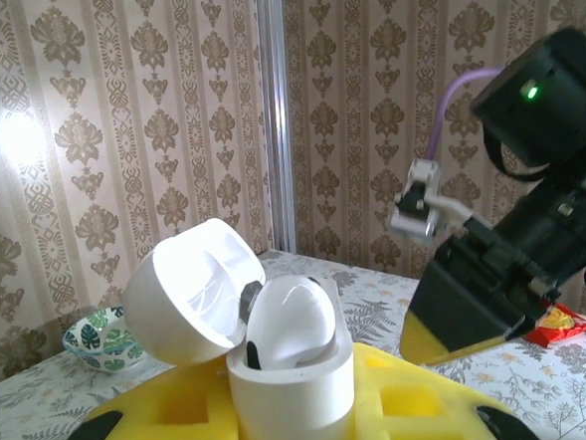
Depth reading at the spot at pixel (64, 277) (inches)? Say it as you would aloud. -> Twenty-two inches.
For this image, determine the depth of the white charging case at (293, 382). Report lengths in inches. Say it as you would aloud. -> Two inches.
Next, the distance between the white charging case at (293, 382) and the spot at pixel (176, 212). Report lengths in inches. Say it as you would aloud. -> Twenty-seven inches.
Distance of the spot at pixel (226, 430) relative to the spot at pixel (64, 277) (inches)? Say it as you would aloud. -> Twenty-four inches.
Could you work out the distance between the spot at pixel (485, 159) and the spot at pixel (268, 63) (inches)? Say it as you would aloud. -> Nineteen inches.
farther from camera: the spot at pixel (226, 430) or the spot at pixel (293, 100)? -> The spot at pixel (293, 100).
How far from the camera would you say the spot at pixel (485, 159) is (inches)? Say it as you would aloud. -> Twenty-six inches.
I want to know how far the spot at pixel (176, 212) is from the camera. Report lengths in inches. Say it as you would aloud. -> Twenty-eight inches.
